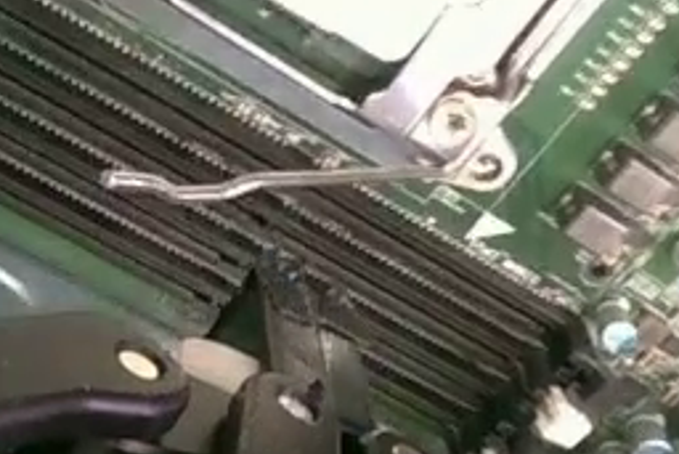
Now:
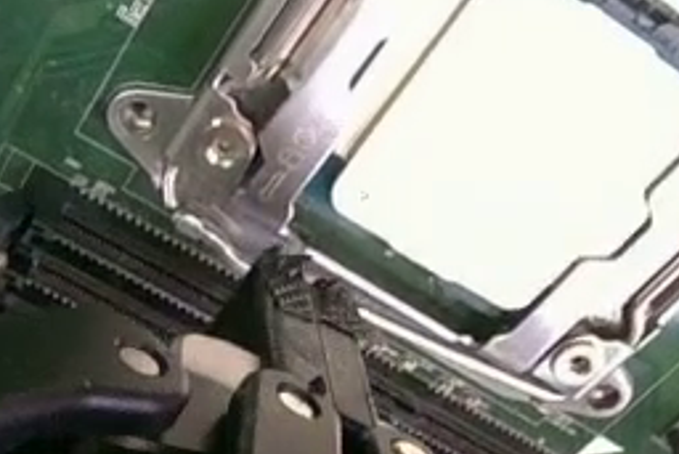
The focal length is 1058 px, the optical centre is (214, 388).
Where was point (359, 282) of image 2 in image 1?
[236, 38]
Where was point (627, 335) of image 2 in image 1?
[500, 93]
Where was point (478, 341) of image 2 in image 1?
[356, 102]
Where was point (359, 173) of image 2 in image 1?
out of view
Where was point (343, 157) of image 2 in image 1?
out of view
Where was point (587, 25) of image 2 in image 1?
out of view
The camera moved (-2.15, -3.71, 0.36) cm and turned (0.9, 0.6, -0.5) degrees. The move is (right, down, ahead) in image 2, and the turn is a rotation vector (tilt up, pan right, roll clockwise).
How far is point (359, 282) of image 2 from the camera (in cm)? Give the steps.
Match in image 1: (236, 38)
Lens distortion: small
With the camera's turn undone = (236, 38) rotated by (-0.9, -0.6, 0.5) degrees = (228, 57)
Disparity in y = 57 - 282 = -225 px
Pixels from centre = 57 - 388 = -331 px
Depth = (focal length · move down - pixels from centre · move ahead) / disparity = (1058 · (-3.71) - (-331) · 0.36) / (-225) = (-3925.18 - (-119.16)) / (-225) = -3806.02 / (-225) = 16.9 cm
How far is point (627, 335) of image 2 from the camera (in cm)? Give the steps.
Match in image 1: (500, 93)
Lens distortion: small
With the camera's turn undone = (500, 93) rotated by (-0.9, -0.6, 0.5) degrees = (489, 114)
Disparity in y = 114 - 335 = -221 px
Pixels from centre = 114 - 388 = -274 px
Depth = (focal length · move down - pixels from centre · move ahead) / disparity = (1058 · (-3.71) - (-274) · 0.36) / (-221) = (-3925.18 - (-98.64)) / (-221) = -3826.54 / (-221) = 17.3 cm
